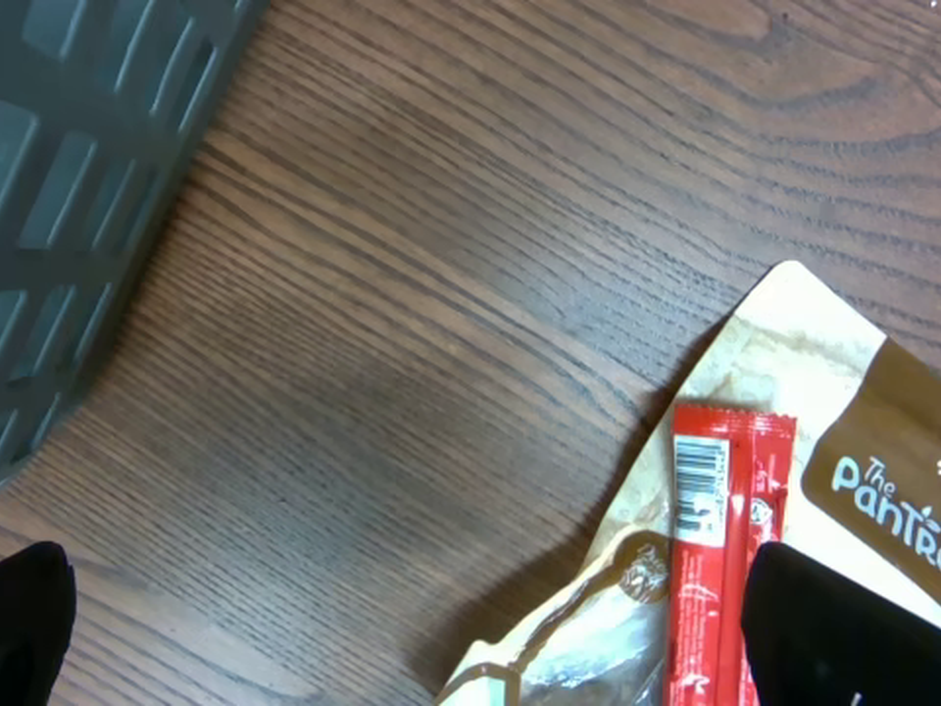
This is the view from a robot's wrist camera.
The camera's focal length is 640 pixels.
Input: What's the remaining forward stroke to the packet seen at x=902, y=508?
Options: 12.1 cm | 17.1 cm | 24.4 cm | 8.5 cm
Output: 8.5 cm
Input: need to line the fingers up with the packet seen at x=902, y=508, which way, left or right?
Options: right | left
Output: right
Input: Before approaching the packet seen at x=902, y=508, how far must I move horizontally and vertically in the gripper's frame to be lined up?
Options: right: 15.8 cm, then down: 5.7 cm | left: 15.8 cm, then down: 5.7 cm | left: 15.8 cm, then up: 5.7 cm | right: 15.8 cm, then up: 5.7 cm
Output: right: 15.8 cm, then down: 5.7 cm
